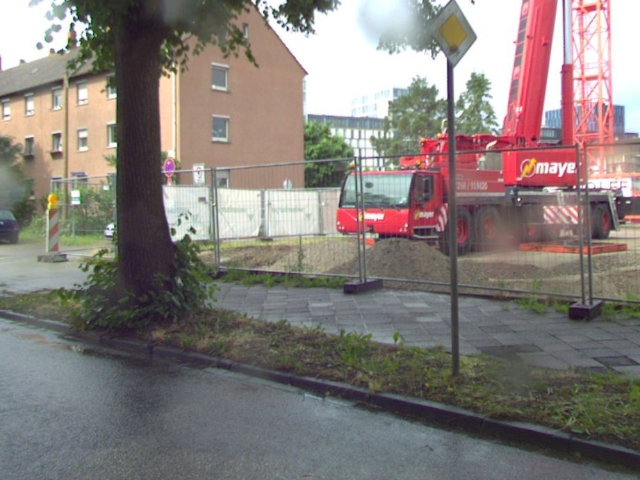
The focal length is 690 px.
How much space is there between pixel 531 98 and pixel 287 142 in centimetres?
1766

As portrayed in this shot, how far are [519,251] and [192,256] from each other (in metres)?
15.1

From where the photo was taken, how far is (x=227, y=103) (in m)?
37.6

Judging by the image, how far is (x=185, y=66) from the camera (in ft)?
29.9

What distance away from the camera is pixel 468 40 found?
18.7ft

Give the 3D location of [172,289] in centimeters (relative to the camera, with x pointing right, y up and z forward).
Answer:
(-174, -56, 827)

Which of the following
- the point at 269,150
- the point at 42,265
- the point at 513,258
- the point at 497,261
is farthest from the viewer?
the point at 269,150

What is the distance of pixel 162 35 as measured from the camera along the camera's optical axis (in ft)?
25.3

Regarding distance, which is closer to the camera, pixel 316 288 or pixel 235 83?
pixel 316 288

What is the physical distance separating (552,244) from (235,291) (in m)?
16.9

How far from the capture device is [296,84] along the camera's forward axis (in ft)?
136

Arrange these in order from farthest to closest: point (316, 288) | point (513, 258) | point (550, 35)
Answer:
1. point (550, 35)
2. point (513, 258)
3. point (316, 288)

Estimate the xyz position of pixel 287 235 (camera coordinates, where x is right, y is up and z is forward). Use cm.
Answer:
(-129, 20, 2766)

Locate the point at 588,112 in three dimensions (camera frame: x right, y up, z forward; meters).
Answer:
(17.86, 8.20, 45.37)

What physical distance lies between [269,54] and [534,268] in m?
27.1

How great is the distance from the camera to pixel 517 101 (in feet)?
87.4

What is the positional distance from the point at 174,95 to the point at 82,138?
377 inches

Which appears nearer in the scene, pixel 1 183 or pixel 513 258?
pixel 513 258

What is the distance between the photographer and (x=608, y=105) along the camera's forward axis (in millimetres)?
44441

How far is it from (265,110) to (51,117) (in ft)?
48.3

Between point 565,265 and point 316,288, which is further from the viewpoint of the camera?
point 565,265

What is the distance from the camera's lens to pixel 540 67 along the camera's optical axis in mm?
26662

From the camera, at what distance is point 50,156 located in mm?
44211
